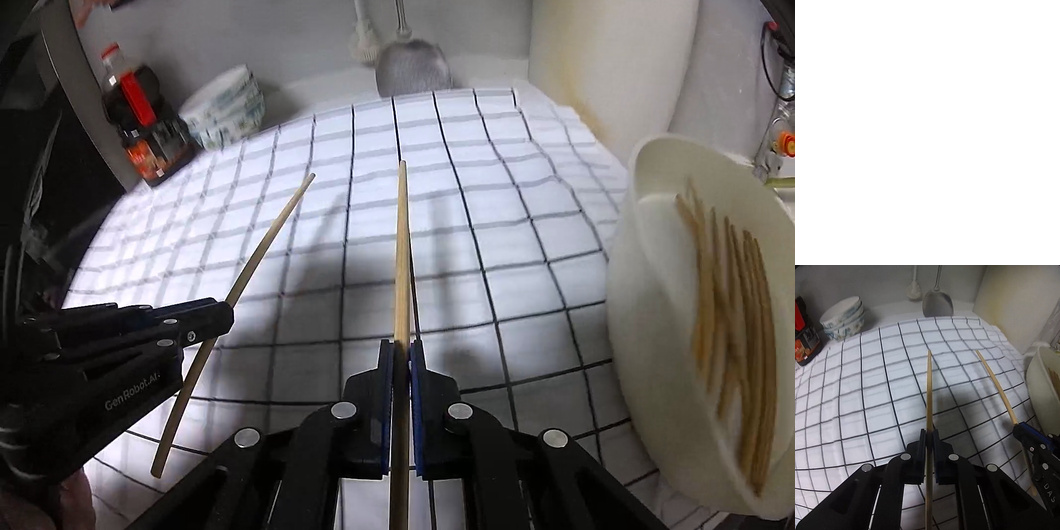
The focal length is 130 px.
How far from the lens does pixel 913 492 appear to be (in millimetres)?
126

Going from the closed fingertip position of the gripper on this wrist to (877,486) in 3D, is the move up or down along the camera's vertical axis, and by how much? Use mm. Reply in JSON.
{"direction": "down", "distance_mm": 18}

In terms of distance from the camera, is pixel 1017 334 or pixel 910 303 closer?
pixel 1017 334

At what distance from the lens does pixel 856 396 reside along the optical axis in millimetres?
184

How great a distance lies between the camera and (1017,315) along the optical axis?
0.239 m

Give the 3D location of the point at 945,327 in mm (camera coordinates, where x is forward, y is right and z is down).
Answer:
(280, 46, -177)

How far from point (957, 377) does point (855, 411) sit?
183 millimetres

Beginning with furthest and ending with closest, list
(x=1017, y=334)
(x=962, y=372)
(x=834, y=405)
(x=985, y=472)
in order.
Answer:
(x=1017, y=334)
(x=962, y=372)
(x=834, y=405)
(x=985, y=472)

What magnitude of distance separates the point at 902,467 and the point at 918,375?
167 millimetres

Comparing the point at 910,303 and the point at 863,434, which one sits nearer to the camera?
the point at 863,434

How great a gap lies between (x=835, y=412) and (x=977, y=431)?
0.231 metres

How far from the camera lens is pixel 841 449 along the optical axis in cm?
14.1

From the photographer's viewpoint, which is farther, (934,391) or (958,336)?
(958,336)

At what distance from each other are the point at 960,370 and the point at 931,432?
0.148 meters

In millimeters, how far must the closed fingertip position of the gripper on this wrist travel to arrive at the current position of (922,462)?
55

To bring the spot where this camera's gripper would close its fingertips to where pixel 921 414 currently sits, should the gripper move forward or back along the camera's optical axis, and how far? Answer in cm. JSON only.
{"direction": "forward", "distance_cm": 5.0}

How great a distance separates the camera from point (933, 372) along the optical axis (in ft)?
0.719

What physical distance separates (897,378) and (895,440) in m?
0.102

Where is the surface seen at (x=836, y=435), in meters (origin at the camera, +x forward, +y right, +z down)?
(0.150, -0.141, 0.058)

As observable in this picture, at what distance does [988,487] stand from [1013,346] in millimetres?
409

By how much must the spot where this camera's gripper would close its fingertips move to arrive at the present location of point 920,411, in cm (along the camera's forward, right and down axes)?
(5.2, -1.2, -1.8)

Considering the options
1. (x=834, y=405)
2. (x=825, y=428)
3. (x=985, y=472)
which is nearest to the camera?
(x=985, y=472)

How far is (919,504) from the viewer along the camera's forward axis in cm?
11.8

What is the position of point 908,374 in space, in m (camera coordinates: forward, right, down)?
(0.213, -0.032, -0.040)

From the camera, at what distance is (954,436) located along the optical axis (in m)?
0.168

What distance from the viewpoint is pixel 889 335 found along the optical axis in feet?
0.813

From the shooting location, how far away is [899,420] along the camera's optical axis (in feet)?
0.568
